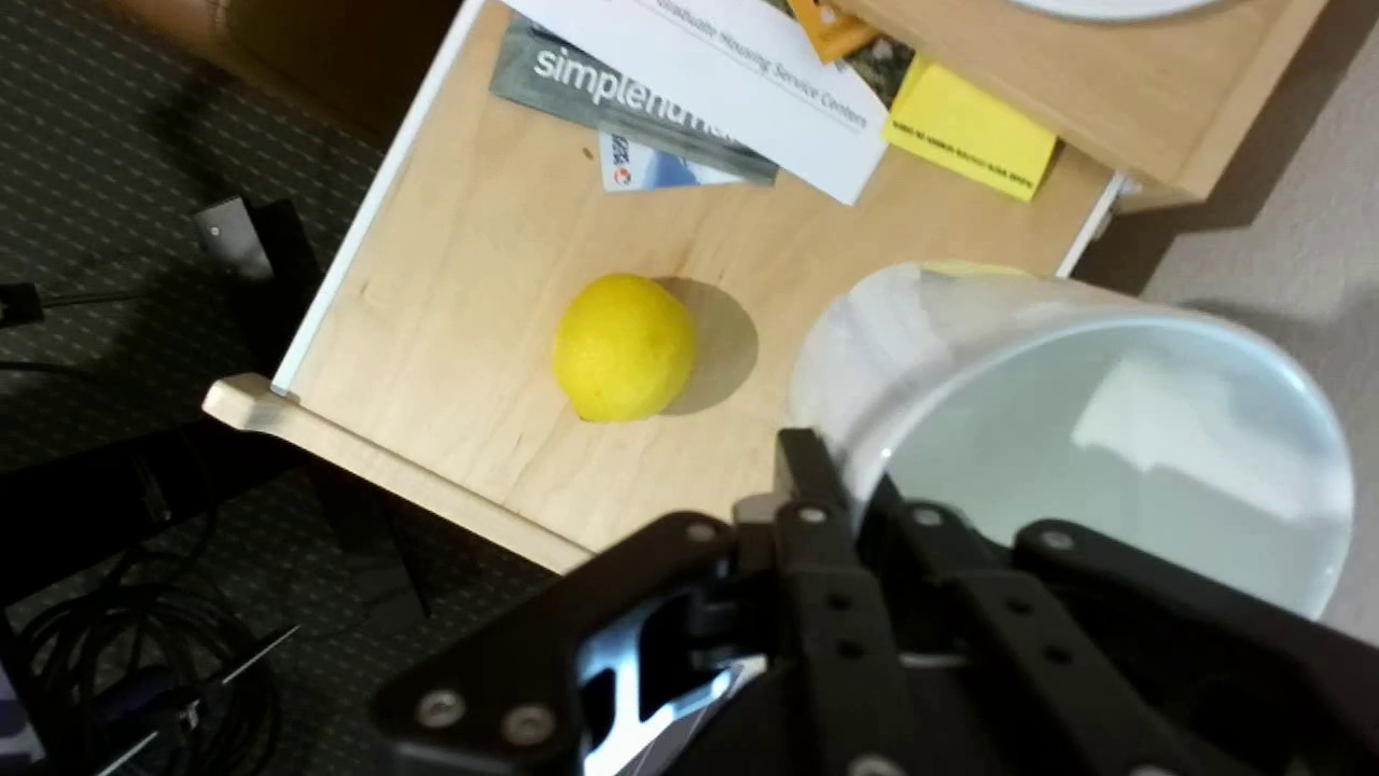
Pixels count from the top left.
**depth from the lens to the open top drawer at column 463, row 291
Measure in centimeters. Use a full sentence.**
In camera coordinates, the open top drawer at column 463, row 291 has a depth of 41.6 centimeters.

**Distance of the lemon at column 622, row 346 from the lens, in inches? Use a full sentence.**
Measured from the camera, the lemon at column 622, row 346 is 14.4 inches away.

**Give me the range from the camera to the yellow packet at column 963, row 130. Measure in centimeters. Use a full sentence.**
The distance from the camera to the yellow packet at column 963, row 130 is 41.1 centimeters.

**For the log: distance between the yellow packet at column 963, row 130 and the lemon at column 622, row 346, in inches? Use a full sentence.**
Measured in 3D, the distance from the yellow packet at column 963, row 130 to the lemon at column 622, row 346 is 8.4 inches.

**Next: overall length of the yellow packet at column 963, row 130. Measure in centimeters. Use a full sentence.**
Taking its longest dimension, the yellow packet at column 963, row 130 measures about 8.9 centimeters.

